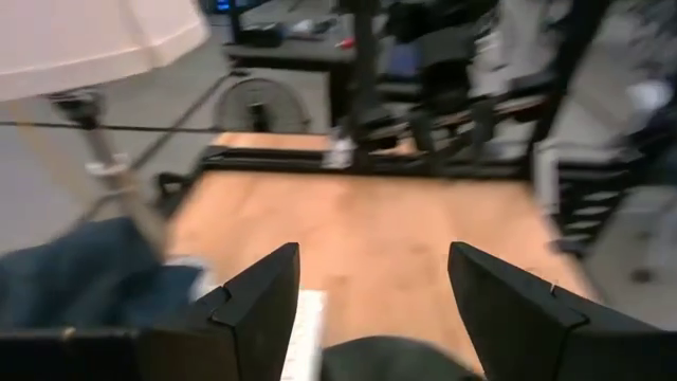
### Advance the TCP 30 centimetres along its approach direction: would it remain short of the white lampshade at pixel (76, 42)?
no

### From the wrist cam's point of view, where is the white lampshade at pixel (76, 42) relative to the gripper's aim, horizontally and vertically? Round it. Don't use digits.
left: seventeen centimetres, up: seven centimetres

